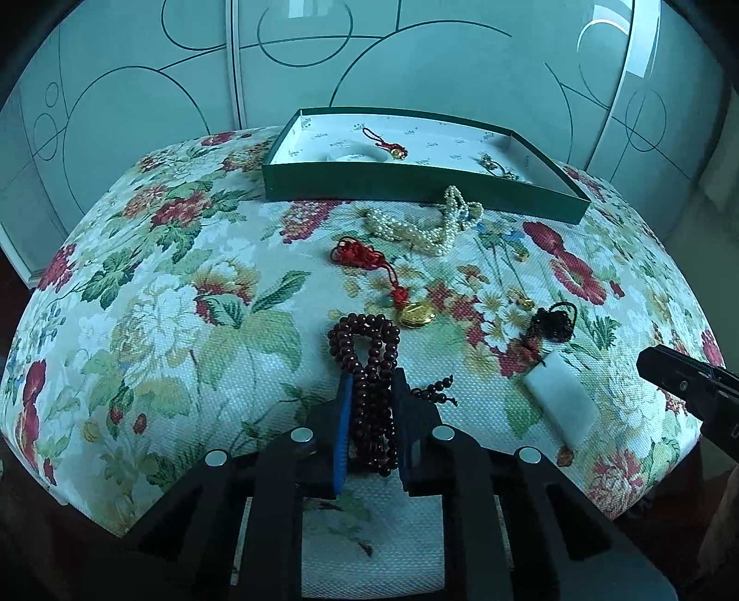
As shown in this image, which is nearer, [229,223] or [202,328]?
[202,328]

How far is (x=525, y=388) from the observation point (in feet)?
0.444

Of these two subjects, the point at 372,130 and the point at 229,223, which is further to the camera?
the point at 372,130

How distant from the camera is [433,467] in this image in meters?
0.069

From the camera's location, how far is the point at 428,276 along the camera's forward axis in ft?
0.590

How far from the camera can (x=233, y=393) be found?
0.124 metres

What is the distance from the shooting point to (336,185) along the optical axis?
0.214 metres

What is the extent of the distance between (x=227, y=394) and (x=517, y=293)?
0.187m

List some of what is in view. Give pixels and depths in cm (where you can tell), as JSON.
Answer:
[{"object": "pearl necklace", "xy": [437, 244]}, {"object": "green tray", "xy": [415, 182], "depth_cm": 21.4}, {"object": "small red-cord charm", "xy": [392, 147]}, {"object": "white slab", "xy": [560, 400], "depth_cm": 12.6}, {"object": "dark red bead bracelet", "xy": [369, 352]}]

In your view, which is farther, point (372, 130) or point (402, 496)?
point (372, 130)

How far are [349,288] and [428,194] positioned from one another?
12.0 centimetres

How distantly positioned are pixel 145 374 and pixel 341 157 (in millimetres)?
274

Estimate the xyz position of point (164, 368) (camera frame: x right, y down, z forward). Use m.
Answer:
(-0.118, 0.033, 0.126)

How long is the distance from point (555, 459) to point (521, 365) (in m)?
0.058

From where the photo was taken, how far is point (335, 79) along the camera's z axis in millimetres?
341

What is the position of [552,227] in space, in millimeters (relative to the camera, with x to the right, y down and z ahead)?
(183, -84, 238)

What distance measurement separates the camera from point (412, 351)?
0.147m

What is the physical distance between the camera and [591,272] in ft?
0.668
